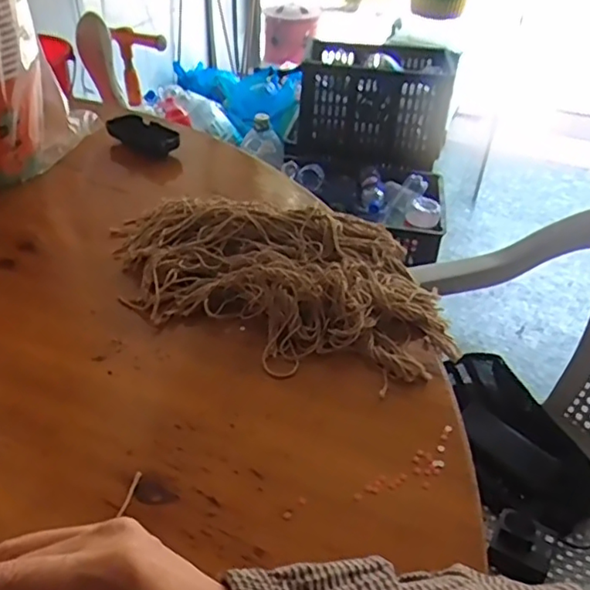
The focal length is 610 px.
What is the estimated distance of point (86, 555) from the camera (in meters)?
0.228

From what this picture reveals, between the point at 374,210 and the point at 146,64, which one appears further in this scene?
the point at 146,64

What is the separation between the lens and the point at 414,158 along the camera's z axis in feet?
6.310

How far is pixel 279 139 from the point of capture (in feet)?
6.227

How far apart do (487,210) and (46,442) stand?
2.046 metres

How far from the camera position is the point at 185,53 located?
2.606 meters

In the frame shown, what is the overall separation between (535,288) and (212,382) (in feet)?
5.285

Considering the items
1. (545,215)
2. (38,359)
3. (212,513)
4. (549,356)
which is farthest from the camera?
(545,215)

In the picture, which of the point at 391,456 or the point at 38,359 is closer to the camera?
the point at 391,456

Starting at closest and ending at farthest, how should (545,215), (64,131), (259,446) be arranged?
(259,446), (64,131), (545,215)

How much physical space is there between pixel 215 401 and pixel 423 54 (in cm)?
158.7

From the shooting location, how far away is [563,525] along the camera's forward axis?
832mm

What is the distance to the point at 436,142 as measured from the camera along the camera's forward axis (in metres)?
1.959

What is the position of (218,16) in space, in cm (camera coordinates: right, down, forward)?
(-31.7, -116.2, 256.1)

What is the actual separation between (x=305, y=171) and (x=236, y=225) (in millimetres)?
1120

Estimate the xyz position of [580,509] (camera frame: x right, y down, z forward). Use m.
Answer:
(0.392, 0.294, 0.843)

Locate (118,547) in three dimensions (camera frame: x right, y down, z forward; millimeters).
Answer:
(-67, 96, 233)

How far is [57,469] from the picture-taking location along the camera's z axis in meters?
0.437

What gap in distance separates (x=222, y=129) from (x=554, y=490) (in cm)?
168.4

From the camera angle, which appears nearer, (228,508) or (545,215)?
(228,508)

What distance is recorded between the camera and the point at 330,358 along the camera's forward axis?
20.83 inches

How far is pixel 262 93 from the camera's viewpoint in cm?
221.6

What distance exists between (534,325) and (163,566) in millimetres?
1704
